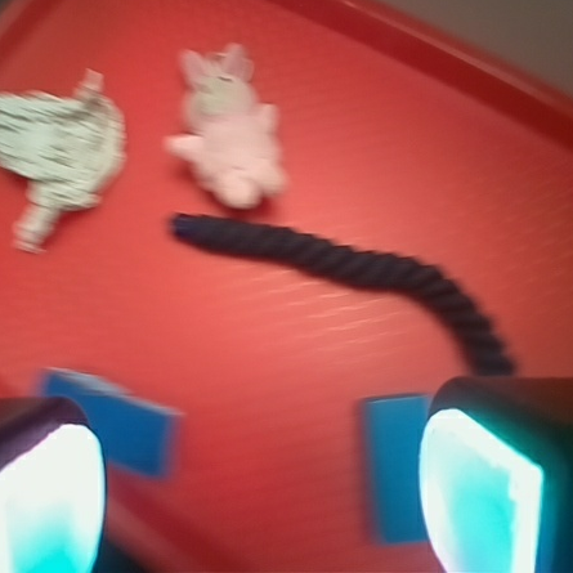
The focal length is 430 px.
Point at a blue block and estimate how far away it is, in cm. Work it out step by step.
Position in the image: (395, 419)
Endpoints: (395, 397), (395, 542)
Size in pixels = 542 - 397 = 145 px
Physical size: about 7.6 cm
Distance = focal length * physical size / size in pixels = 430 * 7.6 / 145 = 22.5 cm
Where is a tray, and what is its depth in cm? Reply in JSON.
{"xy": [426, 151], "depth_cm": 26.0}
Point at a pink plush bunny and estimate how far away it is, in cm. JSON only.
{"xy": [232, 148], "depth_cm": 23.8}
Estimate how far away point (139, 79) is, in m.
0.28
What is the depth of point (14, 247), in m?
0.26
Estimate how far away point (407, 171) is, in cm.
25.8
